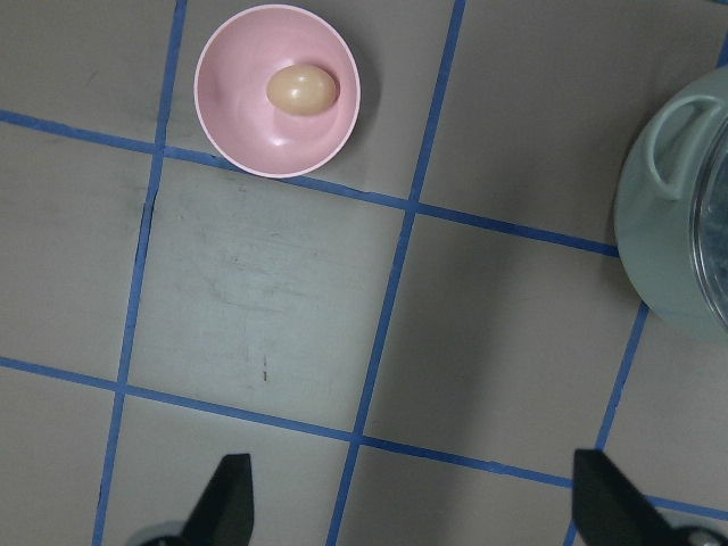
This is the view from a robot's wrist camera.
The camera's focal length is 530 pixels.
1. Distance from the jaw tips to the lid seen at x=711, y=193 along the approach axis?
around 21.5 cm
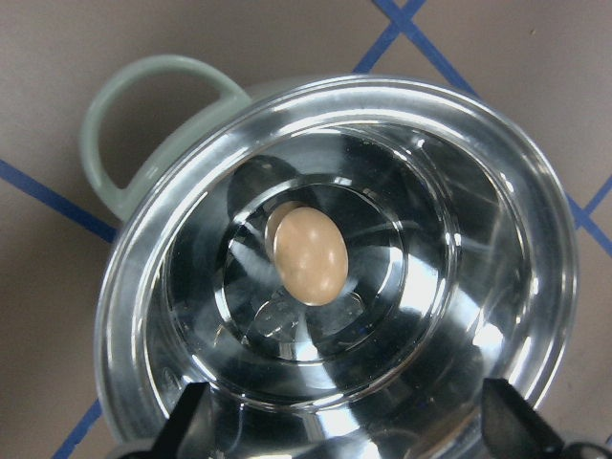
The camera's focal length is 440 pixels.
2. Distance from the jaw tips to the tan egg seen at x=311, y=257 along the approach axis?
around 8.5 cm
